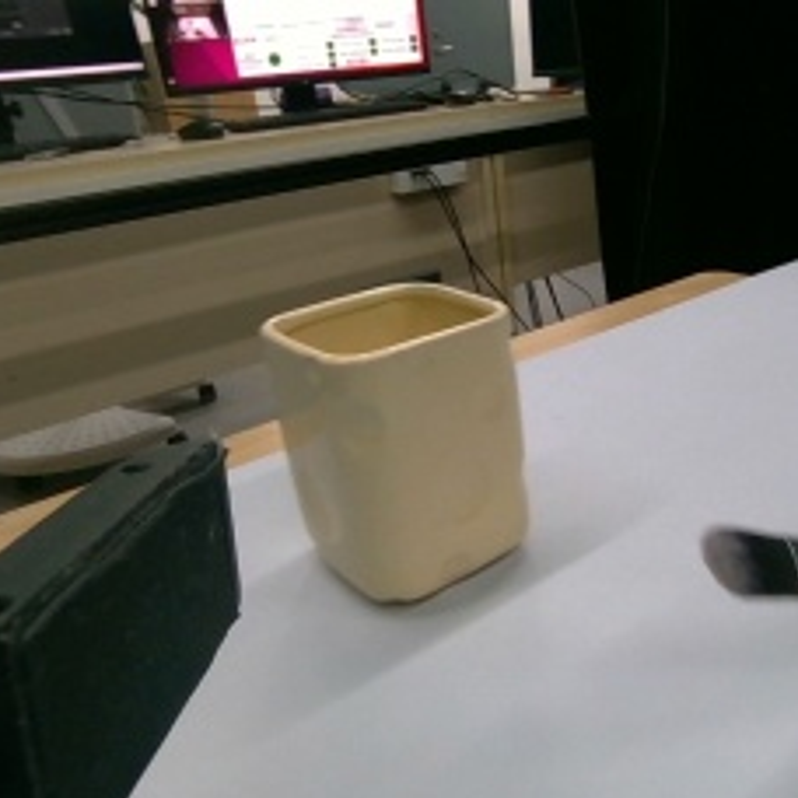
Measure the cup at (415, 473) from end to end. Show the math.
Physical span ~ 13.3 cm
Opposite edges: (376, 288), (440, 586)
Apparent span = sqrt((440 - 376)**2 + (586 - 288)**2) = 305 px
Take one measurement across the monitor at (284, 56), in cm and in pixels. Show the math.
Physical span ~ 60.7 cm
Opposite edges: (159, 56), (428, 56)
Apparent span = 428 - 159 = 269 px
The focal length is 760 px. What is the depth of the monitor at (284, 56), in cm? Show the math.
Depth = focal length * physical span / apparent span = 760 * 60.7 / 269 = 171.5 cm
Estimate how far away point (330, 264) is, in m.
1.557
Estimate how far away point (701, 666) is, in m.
0.259
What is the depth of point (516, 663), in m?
0.270
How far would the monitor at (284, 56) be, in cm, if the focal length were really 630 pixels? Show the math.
Depth = focal length * physical span / apparent span = 630 * 60.7 / 269 = 142.2 cm
